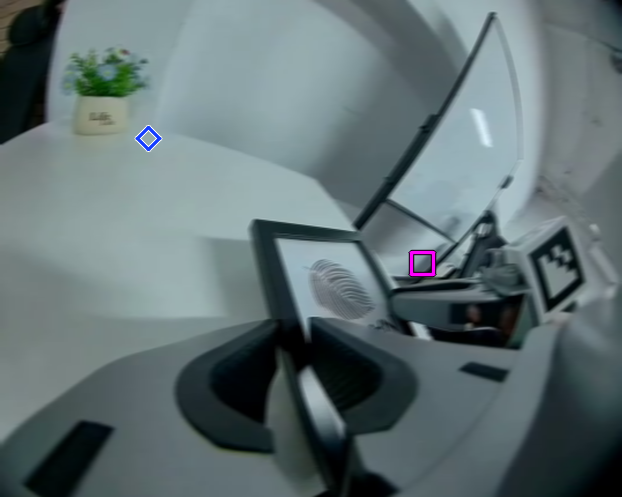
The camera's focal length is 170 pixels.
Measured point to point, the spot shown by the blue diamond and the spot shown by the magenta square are 99.9 inches apart.
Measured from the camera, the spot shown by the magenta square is 80.0 inches away.
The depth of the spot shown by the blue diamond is 9.2 inches.
